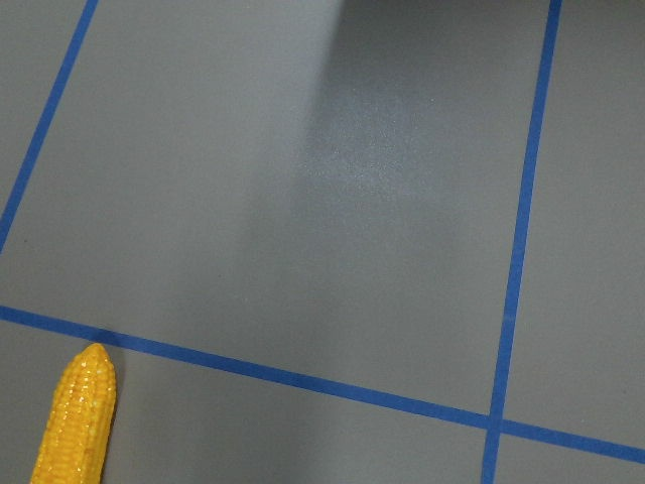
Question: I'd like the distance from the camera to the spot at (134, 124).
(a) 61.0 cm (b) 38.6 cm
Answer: b

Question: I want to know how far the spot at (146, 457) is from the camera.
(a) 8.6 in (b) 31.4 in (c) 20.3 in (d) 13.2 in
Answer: d

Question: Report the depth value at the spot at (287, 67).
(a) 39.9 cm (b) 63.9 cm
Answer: a

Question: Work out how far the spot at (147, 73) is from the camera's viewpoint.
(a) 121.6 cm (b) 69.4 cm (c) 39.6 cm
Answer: c

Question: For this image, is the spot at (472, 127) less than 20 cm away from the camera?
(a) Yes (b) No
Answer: b

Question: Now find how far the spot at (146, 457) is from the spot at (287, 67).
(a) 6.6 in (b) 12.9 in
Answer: b

